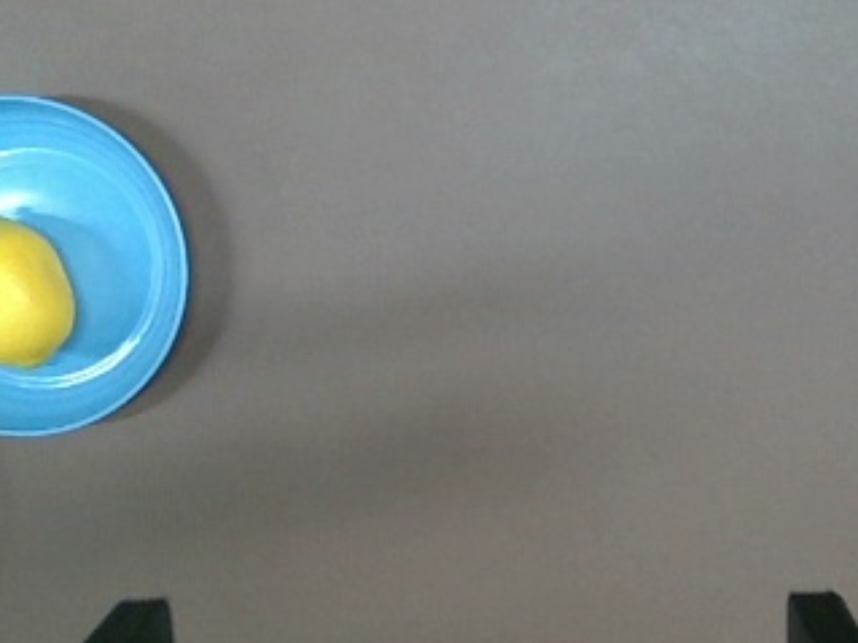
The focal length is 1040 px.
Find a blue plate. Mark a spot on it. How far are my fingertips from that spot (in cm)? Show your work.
Where the fingertips would meet: pixel (483, 609), depth ≈ 16.4 cm
Blue plate: pixel (36, 160), depth ≈ 60.6 cm
Forward = object depth − fingertip depth = 60.6 − 16.4 = 44.2 cm
Right of the fingertips ≈ -29.1 cm
Down from the fingertips ≈ -10.1 cm
Total distance = √(forward² + right² + down²) = √(44.2² + (-29.1)² + (-10.1)²) = 53.9 cm
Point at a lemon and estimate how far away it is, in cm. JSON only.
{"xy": [4, 281], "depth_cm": 56.0}
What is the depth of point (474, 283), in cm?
62.2
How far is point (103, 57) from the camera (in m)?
0.610
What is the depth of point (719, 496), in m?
0.633
